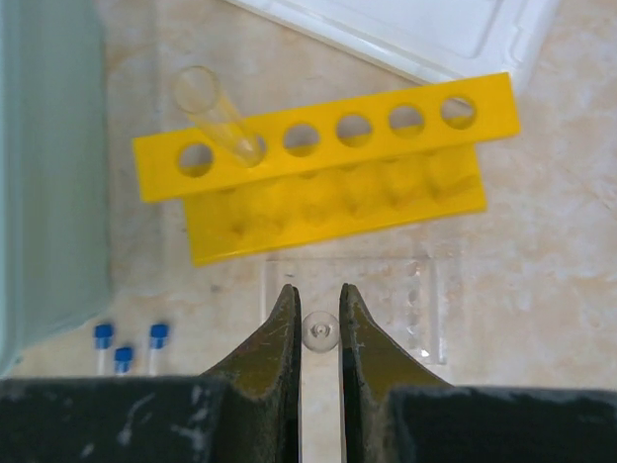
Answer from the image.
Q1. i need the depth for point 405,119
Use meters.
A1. about 0.265 m

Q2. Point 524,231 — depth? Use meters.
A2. about 0.331 m

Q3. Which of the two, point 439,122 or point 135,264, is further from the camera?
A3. point 135,264

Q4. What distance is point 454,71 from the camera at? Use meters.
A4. about 0.337 m

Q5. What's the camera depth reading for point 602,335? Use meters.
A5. about 0.322 m

